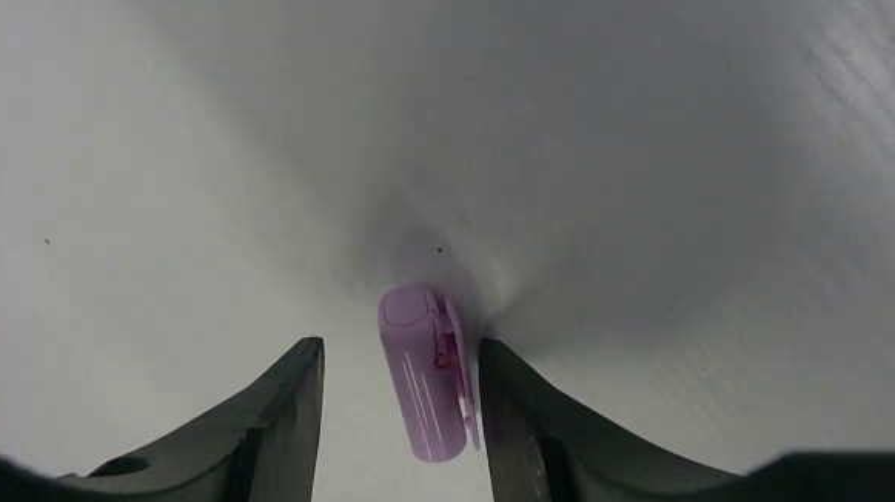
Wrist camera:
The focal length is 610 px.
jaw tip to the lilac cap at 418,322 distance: 1.6 centimeters
